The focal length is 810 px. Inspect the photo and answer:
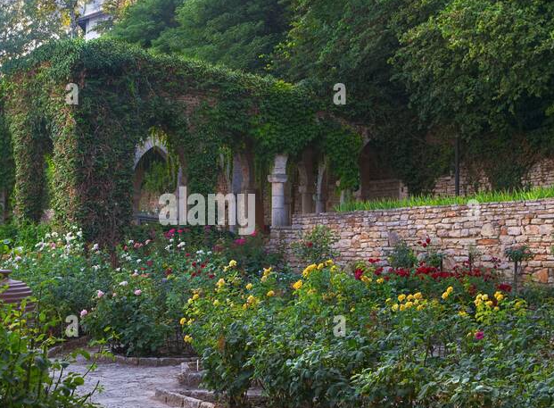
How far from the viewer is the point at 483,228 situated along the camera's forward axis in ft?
49.3

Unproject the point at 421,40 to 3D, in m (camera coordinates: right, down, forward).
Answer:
(3.35, -3.80, 19.52)

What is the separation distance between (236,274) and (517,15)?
10.7m

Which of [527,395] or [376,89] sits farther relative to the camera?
[376,89]

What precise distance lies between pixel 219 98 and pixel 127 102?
2.76 metres

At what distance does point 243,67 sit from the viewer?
2502cm

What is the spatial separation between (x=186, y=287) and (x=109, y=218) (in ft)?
22.8

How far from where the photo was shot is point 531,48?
17072 millimetres

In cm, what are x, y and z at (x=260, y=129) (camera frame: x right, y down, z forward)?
(-42, -183, 2022)

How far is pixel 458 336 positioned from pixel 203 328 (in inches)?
81.2

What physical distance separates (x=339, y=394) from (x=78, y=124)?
12613 millimetres

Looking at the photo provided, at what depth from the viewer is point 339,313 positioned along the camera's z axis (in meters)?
6.57

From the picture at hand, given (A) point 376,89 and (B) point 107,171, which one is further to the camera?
(A) point 376,89

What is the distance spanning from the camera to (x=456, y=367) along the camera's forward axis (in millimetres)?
5345

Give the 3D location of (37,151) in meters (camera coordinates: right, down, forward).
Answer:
(-5.74, -1.27, 19.06)

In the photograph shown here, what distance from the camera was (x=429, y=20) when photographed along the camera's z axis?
1884cm

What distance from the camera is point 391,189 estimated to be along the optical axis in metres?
24.0

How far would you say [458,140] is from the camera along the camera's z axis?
70.7 feet

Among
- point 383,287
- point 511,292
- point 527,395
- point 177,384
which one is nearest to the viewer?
point 527,395

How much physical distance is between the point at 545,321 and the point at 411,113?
1624 cm

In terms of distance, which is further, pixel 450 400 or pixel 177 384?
pixel 177 384

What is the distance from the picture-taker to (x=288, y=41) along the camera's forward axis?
2334cm

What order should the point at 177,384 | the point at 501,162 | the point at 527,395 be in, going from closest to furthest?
the point at 527,395 < the point at 177,384 < the point at 501,162
